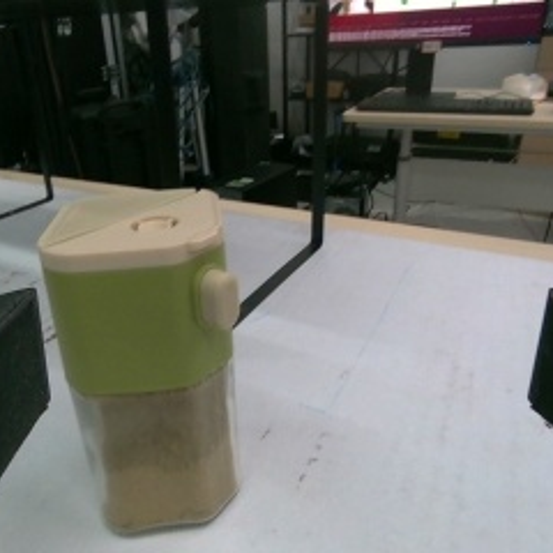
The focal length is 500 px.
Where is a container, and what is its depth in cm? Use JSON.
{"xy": [141, 284], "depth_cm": 15.3}
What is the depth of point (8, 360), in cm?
8.0
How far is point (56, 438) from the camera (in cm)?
25.3
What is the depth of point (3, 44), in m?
2.027
